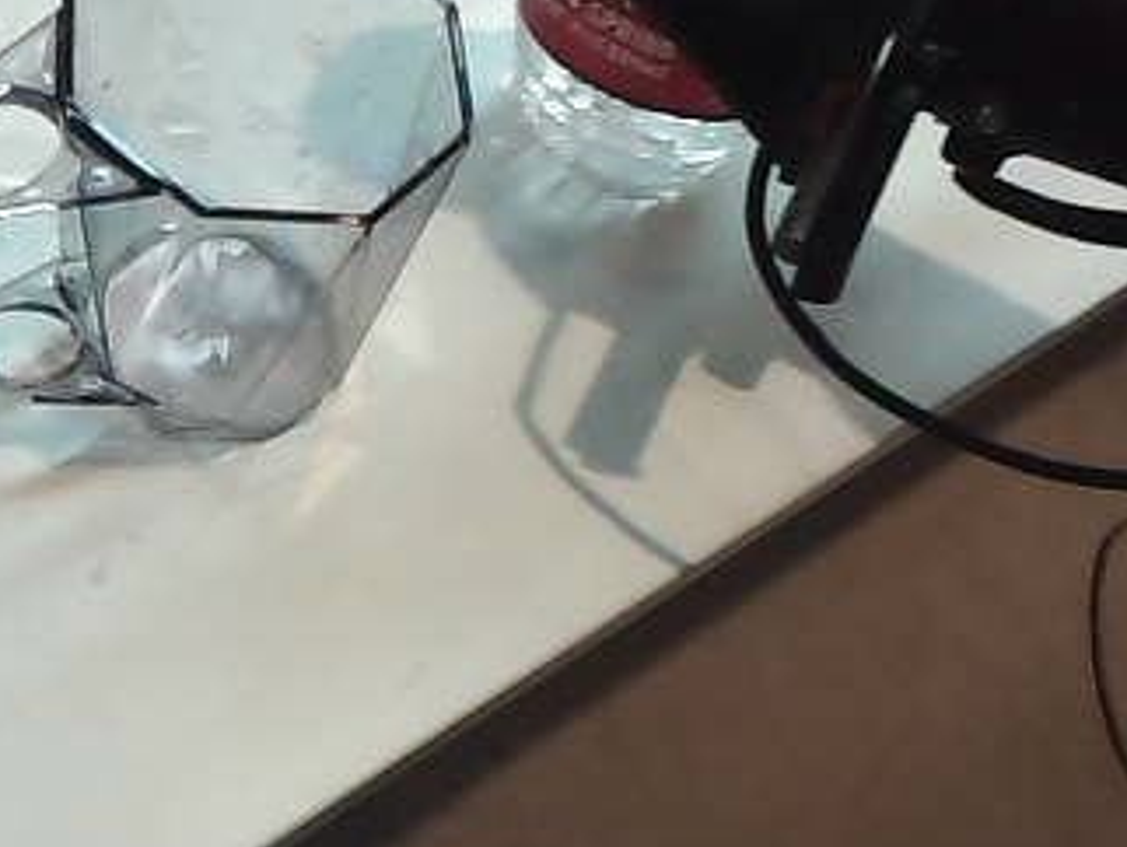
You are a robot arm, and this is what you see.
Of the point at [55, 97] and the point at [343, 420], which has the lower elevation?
The point at [343, 420].
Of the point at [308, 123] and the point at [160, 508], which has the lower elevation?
The point at [160, 508].
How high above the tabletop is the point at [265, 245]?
89 mm.
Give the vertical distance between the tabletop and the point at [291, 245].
91 mm.
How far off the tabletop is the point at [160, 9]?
81 mm.
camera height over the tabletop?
341 mm.
